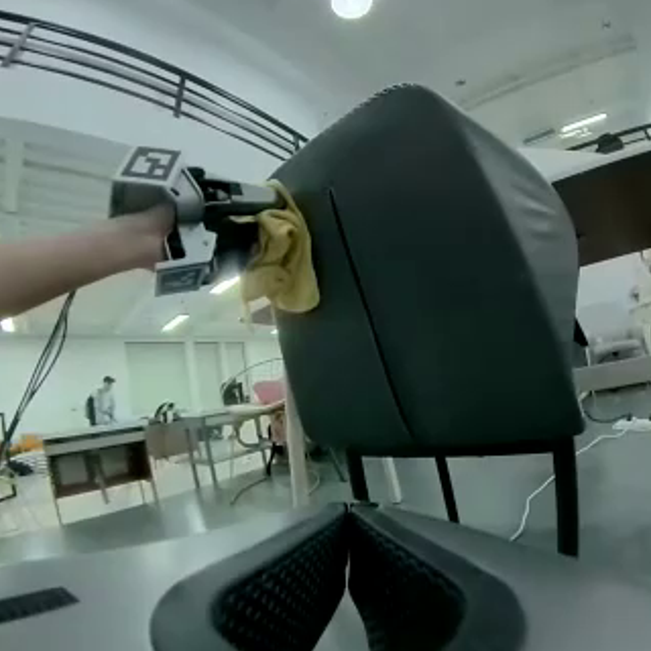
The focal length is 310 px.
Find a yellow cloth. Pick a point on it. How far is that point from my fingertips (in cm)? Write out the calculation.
Where the fingertips would meet: pixel (331, 493), depth ≈ 10.7 cm
Yellow cloth: pixel (281, 275), depth ≈ 38.4 cm
Ahead = object depth - fingertip depth = 38.4 - 10.7 = 27.7 cm
Right of the fingertips ≈ -8.2 cm
Down from the fingertips ≈ -14.8 cm
Straight-line distance = sqrt(ahead^2 + right^2 + down^2) = sqrt(27.7^2 + (-8.2)^2 + (-14.8)^2) = 32.5 cm
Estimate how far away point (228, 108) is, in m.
2.66
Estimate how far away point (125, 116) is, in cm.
163.9
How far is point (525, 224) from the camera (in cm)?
26.3
